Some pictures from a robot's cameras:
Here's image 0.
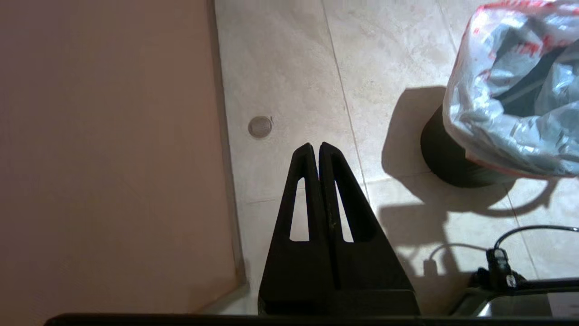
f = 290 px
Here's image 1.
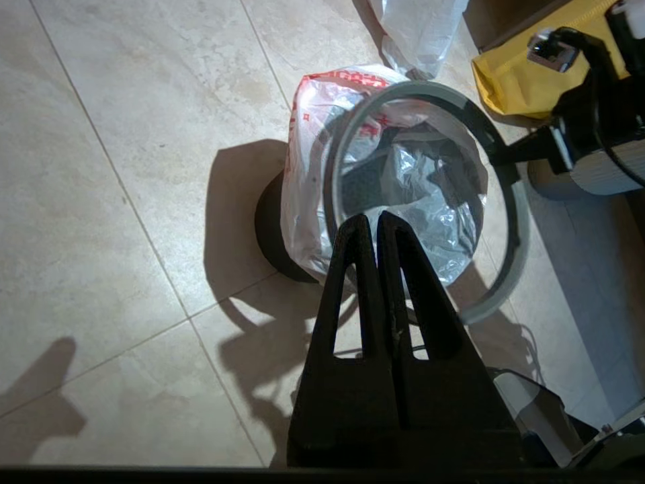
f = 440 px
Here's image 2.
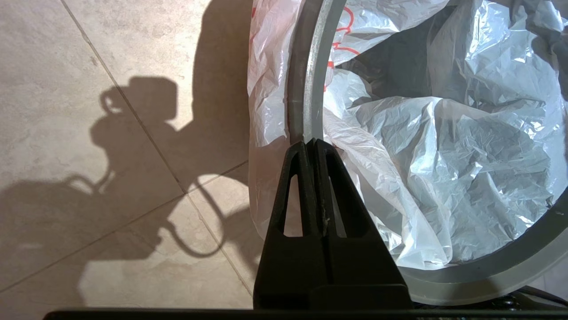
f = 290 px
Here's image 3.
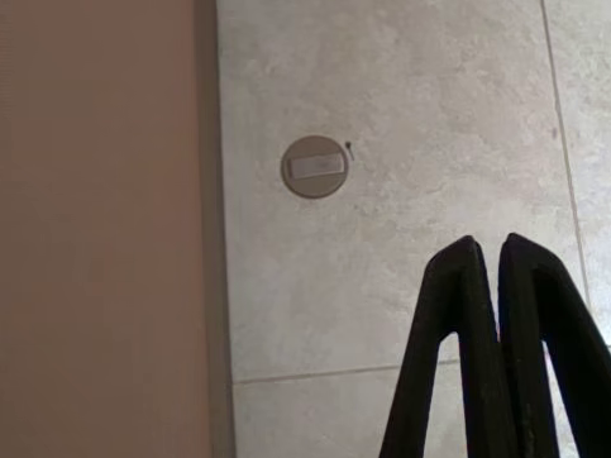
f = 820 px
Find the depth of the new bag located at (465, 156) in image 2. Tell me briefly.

Roughly 0.224 m from the viewpoint.

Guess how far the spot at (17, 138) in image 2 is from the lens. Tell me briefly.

0.336 m from the camera.

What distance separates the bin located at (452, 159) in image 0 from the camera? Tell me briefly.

Looks like 0.575 m.

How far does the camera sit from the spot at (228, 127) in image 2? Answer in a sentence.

The camera is 0.401 m from the spot at (228, 127) in image 2.

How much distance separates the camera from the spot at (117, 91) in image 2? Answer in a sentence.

That's 0.353 m.

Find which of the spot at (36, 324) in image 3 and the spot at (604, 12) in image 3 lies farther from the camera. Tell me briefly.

the spot at (604, 12) in image 3

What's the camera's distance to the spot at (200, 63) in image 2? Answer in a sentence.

The camera is 0.371 m from the spot at (200, 63) in image 2.

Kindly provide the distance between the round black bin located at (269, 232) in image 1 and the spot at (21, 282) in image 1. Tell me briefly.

Best guess: 0.333 m.

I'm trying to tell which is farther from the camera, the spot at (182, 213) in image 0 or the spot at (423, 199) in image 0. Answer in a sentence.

The spot at (423, 199) in image 0 lies farther out.

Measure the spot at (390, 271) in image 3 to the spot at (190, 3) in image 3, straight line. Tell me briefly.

Estimated: 0.278 m.

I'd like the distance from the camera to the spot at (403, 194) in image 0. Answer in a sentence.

The camera is 0.666 m from the spot at (403, 194) in image 0.

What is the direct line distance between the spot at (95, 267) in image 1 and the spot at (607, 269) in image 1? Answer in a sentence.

I get 1.190 m.

